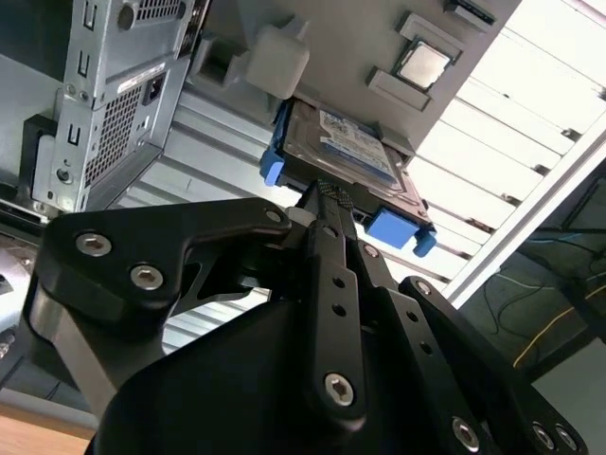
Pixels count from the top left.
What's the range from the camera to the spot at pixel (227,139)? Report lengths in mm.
371 mm
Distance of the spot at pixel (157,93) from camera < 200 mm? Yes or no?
No
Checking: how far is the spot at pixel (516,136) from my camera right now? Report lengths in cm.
35.7 cm
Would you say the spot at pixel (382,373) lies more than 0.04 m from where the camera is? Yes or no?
Yes
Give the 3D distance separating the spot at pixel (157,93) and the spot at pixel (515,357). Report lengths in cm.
194.7 cm
